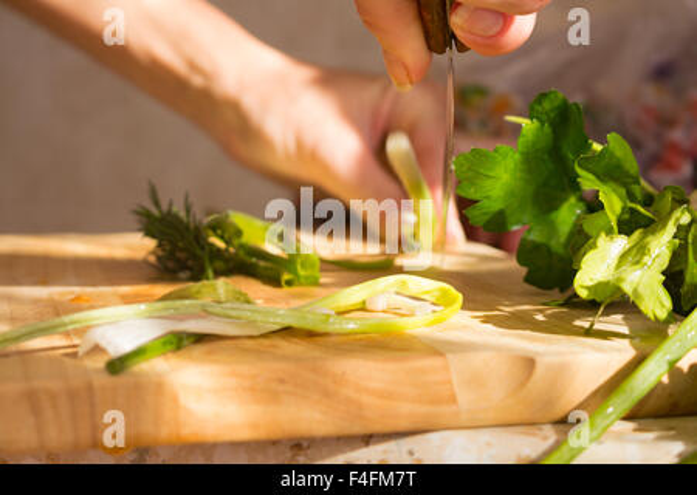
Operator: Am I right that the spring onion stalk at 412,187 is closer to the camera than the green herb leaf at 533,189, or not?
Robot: no
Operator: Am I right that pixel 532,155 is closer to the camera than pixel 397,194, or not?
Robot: yes
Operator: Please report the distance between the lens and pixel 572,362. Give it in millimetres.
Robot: 390 mm
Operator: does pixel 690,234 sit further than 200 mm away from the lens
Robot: yes
